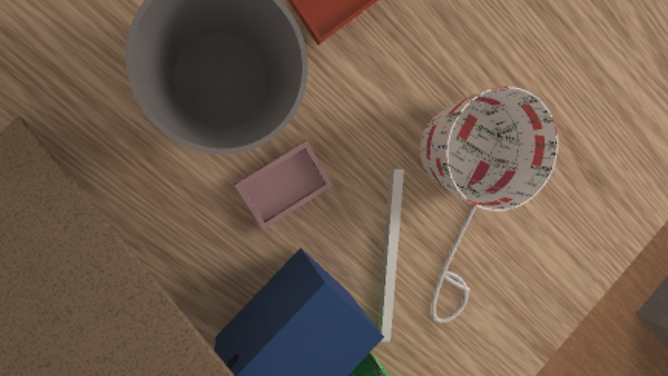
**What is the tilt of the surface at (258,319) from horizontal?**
roughly 90°

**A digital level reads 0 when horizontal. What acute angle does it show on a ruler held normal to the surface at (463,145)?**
roughly 90°

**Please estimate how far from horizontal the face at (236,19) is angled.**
roughly 80°

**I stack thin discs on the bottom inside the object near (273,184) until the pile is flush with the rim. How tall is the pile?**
roughly 0.8 centimeters

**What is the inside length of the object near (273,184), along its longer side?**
roughly 6.1 centimeters

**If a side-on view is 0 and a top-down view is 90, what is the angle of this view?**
roughly 75°

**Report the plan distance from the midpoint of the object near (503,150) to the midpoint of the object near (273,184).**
roughly 16.4 centimeters

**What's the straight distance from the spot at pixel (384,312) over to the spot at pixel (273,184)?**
roughly 15.6 centimeters

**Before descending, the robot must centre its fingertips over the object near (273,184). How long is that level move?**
roughly 5.8 centimeters

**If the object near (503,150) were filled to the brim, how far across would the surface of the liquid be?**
roughly 9.2 centimeters

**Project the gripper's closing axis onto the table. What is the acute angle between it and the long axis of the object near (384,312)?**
roughly 89°

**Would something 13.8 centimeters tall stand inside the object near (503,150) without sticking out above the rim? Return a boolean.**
false

